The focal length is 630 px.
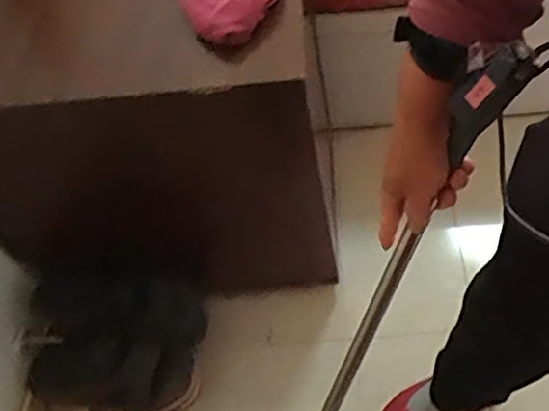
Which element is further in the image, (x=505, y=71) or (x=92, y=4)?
(x=92, y=4)

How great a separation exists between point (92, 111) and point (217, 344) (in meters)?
0.579

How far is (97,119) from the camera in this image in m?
0.871

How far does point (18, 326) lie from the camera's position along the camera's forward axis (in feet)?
3.947

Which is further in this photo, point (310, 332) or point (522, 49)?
point (310, 332)

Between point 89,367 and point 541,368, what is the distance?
72.2cm

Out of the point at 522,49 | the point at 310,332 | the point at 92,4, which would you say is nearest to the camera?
the point at 522,49

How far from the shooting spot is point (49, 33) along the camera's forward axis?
916mm

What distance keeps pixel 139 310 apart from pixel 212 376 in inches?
9.17

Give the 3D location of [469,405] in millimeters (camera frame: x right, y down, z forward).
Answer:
(331, 331, 1075)

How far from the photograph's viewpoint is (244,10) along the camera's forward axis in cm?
80.0

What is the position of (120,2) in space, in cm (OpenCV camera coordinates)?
(-24.3, -32.5, 99.7)

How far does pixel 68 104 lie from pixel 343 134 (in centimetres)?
78.6

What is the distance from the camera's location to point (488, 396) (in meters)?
1.007

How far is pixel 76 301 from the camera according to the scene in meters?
1.115

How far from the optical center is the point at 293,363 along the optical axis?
1248 millimetres

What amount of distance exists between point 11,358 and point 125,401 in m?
0.242

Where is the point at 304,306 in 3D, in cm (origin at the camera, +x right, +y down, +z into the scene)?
(6.4, 19.1, 126.7)

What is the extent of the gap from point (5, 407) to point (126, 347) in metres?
0.283

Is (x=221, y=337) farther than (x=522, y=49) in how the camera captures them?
Yes

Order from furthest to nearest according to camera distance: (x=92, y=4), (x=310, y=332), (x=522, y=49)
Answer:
(x=310, y=332)
(x=92, y=4)
(x=522, y=49)

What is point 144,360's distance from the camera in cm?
112.5

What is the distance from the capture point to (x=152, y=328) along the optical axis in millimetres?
1126
